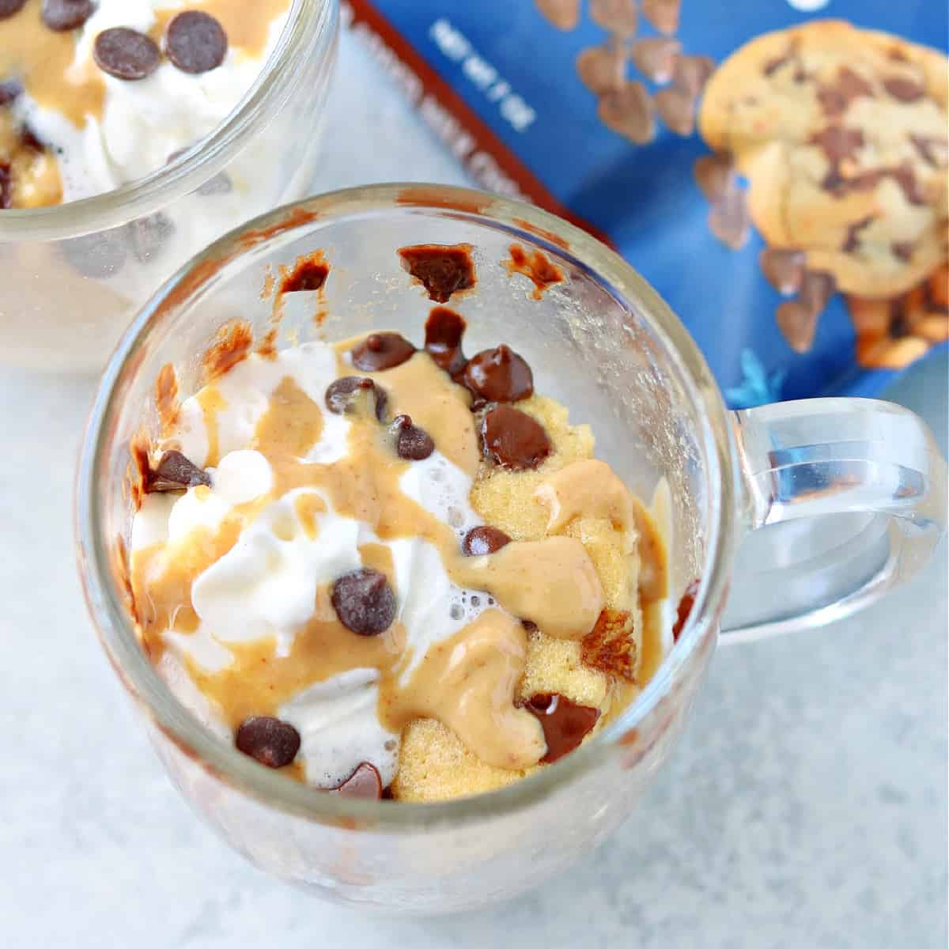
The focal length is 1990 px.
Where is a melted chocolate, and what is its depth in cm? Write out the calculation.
Location: (440, 267)
Edges: (398, 255), (476, 279)
Size in the image = sqrt((476 - 398)**2 + (279 - 255)**2) = 82 px
Real size ~ 1.3 cm
Distance = focal length * real size / size in the image = 1990 * 1.3 / 82 = 31.5 cm
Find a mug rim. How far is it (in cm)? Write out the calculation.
Location: (245, 765)
Edges: (145, 708), (667, 305)
Size in the image = sqrt((667 - 145)**2 + (708 - 305)**2) = 659 px
Real size ~ 8.9 cm
Distance = focal length * real size / size in the image = 1990 * 8.9 / 659 = 26.9 cm
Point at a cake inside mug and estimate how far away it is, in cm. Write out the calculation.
Location: (393, 557)
Edges: (138, 440), (647, 678)
Size in the image = sqrt((647 - 138)**2 + (678 - 440)**2) = 562 px
Real size ~ 8.1 cm
Distance = focal length * real size / size in the image = 1990 * 8.1 / 562 = 28.7 cm
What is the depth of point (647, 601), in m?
0.30
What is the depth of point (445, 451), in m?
0.30
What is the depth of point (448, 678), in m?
0.28
